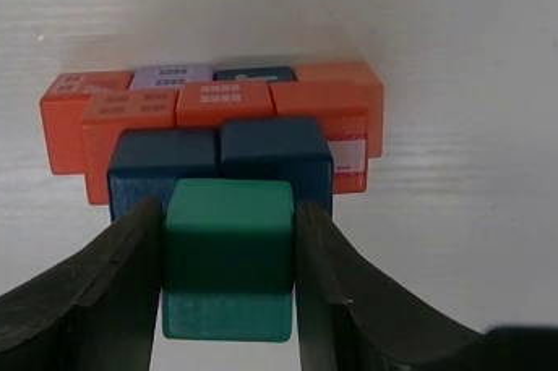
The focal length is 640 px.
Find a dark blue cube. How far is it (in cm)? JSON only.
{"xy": [283, 146], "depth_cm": 17.3}
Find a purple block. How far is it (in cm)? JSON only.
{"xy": [164, 76], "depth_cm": 23.5}
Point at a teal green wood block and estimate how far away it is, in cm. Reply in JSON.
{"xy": [229, 227], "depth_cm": 13.8}
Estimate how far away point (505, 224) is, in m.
0.283
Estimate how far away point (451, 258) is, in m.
0.288
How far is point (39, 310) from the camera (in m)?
0.081
